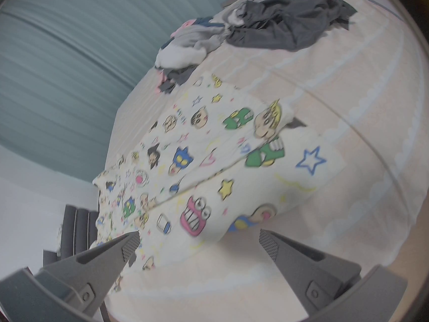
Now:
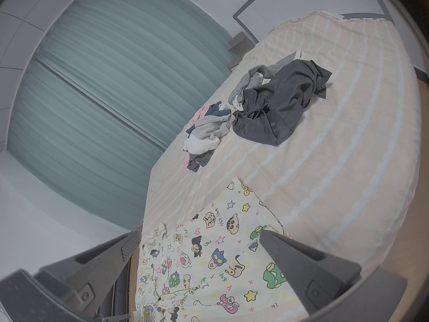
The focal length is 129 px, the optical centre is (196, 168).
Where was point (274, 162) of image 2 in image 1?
[294, 64]
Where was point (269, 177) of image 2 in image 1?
[290, 78]
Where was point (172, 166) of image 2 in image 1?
[141, 98]
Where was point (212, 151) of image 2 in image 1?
[195, 65]
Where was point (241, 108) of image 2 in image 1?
[240, 22]
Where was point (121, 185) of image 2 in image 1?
[85, 133]
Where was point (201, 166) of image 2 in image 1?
[177, 84]
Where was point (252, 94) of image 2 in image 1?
[258, 7]
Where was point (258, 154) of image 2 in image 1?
[267, 58]
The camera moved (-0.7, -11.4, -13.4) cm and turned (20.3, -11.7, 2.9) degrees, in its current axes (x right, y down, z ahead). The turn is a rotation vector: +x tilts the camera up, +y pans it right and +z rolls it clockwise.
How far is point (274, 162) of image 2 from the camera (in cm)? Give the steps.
Match in image 1: (294, 64)
Lens distortion: too large to triangulate
Depth ≈ 30.0 cm
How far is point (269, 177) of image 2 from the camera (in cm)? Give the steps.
Match in image 1: (290, 78)
Lens distortion: too large to triangulate
Depth ≈ 29.0 cm
